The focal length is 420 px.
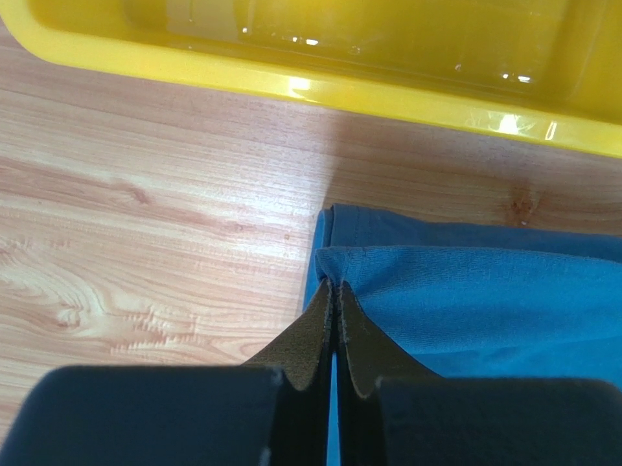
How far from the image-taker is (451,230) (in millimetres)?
223

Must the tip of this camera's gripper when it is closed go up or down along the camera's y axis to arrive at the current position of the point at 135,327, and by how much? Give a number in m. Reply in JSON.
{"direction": "down", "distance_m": 0.040}

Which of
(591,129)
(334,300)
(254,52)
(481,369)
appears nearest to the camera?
(334,300)

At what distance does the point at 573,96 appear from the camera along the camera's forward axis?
196 mm

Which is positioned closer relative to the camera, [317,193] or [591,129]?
[591,129]

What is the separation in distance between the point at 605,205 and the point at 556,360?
0.099 meters

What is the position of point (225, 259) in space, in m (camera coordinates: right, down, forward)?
(-0.050, 0.015, 0.251)

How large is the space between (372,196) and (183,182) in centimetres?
10.4

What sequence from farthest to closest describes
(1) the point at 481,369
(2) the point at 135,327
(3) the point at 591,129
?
(2) the point at 135,327 → (1) the point at 481,369 → (3) the point at 591,129

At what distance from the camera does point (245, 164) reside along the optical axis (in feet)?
0.751

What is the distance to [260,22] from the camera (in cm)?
20.1

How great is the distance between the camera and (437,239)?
218 mm

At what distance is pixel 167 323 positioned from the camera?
0.272 m

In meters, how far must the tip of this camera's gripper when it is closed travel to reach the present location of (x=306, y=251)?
0.096

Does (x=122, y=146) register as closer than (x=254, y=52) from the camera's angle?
No

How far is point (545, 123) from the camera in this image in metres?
0.147

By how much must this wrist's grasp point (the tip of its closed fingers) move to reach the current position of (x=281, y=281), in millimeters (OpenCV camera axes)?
(-26, 9, 104)

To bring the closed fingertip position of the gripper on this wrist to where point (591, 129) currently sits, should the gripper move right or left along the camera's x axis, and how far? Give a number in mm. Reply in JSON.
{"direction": "right", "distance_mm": 93}

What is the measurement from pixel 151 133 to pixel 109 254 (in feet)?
0.261

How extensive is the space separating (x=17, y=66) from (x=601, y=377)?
14.84 inches

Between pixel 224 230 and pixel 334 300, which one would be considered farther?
pixel 224 230

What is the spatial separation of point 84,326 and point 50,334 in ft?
0.082

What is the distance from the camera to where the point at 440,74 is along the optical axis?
7.92 inches

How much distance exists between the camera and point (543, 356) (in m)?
0.248

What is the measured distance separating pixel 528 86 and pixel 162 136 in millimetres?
188

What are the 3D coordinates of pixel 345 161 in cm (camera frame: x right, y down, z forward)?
(1.8, -3.8, 22.3)

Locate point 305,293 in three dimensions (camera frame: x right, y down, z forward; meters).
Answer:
(-0.003, 0.036, 0.250)
